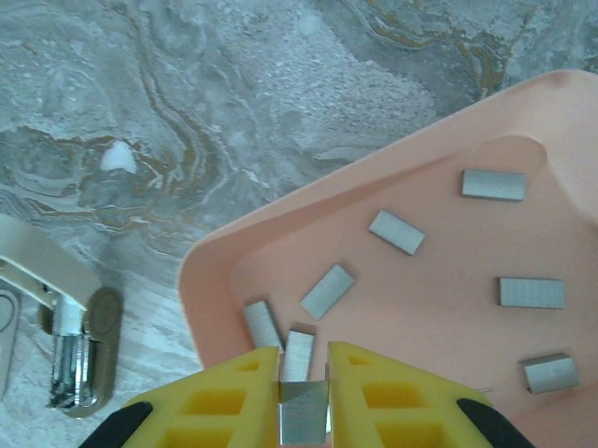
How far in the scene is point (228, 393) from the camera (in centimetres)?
7.2

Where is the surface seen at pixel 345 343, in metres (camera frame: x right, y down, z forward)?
(0.011, 0.030, 0.090)

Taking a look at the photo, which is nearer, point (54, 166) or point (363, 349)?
point (363, 349)

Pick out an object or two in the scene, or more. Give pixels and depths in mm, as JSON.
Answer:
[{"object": "opened stapler", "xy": [56, 274], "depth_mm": 148}, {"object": "pink tray", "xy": [216, 271], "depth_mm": 170}]

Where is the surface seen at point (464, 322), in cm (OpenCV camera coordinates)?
(7.5, 4.5, 16.6)

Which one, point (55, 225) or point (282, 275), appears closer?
point (282, 275)

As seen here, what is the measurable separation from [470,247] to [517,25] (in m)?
0.115

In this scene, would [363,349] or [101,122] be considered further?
[101,122]

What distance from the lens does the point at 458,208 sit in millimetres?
172

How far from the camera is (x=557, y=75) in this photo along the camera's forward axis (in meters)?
0.135

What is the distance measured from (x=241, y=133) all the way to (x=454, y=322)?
0.461 ft

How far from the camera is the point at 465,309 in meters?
0.166

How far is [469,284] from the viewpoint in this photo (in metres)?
0.167

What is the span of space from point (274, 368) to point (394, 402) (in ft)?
0.084

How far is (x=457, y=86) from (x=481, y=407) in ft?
0.537

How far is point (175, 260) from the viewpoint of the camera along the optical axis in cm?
19.0

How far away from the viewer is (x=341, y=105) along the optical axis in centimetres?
18.8

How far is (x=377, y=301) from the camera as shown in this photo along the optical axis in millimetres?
173
